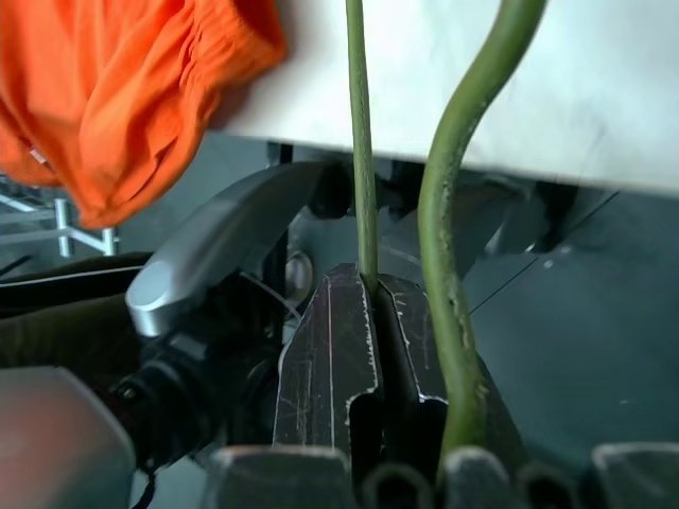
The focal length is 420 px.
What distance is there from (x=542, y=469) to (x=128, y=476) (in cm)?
28.5

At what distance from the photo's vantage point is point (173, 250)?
44.4cm

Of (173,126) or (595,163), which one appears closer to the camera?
(595,163)

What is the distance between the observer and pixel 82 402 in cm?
26.8

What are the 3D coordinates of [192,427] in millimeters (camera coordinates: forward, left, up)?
(322, 109, -136)

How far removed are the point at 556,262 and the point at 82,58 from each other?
0.81 meters

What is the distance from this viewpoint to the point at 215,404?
1.091 feet

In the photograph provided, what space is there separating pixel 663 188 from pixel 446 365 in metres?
0.09

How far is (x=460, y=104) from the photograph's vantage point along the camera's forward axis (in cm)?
5.5

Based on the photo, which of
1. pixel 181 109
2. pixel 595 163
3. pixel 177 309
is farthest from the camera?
pixel 177 309

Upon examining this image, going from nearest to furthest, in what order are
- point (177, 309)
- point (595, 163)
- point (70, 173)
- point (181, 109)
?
point (595, 163) → point (181, 109) → point (70, 173) → point (177, 309)

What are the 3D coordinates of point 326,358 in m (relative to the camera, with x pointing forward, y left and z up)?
(0.061, 0.001, -0.015)

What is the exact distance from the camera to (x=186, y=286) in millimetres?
426

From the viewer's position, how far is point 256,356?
36.2 cm

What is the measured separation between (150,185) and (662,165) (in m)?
0.23

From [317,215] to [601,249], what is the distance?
50.9cm

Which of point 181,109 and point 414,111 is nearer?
point 414,111

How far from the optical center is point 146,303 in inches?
16.68

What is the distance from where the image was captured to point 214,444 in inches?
13.43

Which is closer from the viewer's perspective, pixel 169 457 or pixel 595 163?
pixel 595 163

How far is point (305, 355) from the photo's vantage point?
0.211ft

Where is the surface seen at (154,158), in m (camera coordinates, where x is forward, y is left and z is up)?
(0.220, 0.094, 0.049)

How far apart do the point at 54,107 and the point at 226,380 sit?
0.23 metres
